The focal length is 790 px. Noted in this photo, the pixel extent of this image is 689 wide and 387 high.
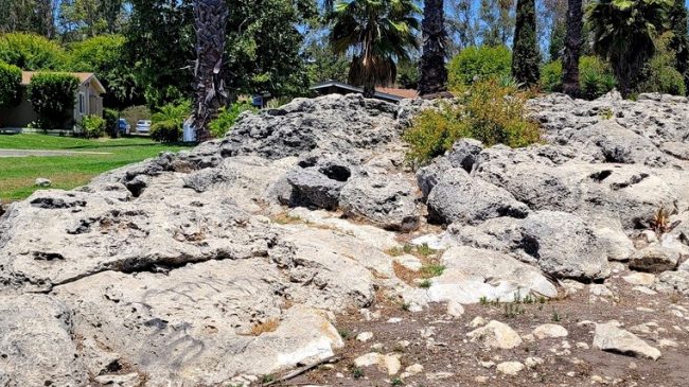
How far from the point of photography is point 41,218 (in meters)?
6.44

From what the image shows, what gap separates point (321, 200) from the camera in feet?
29.4

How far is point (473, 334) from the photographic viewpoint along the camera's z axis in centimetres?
554

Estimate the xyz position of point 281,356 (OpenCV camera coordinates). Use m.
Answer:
(-0.41, 1.06, 5.09)

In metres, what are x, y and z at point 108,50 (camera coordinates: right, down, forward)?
(-14.67, -8.87, 49.91)

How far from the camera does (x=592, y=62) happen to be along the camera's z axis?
48593 millimetres

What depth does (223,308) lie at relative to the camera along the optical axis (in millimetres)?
5552

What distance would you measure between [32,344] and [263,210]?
4515 millimetres

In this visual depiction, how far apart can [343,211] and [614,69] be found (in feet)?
83.3

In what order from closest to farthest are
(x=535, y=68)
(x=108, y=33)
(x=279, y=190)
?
1. (x=279, y=190)
2. (x=535, y=68)
3. (x=108, y=33)

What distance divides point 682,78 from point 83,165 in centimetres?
2665

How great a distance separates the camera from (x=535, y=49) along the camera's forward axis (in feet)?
101

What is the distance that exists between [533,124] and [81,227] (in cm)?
670

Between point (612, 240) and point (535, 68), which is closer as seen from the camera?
point (612, 240)

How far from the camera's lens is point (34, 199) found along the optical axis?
7.01m

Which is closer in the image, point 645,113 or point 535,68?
point 645,113

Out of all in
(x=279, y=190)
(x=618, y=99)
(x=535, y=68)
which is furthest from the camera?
(x=535, y=68)

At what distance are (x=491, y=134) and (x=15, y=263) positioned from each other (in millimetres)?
6711

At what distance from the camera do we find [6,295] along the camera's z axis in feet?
18.3

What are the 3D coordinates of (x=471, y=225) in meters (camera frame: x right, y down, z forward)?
(1.32, 0.33, 8.19)

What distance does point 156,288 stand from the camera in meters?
5.60

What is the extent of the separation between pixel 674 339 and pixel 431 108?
658cm

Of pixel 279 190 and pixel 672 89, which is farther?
pixel 672 89
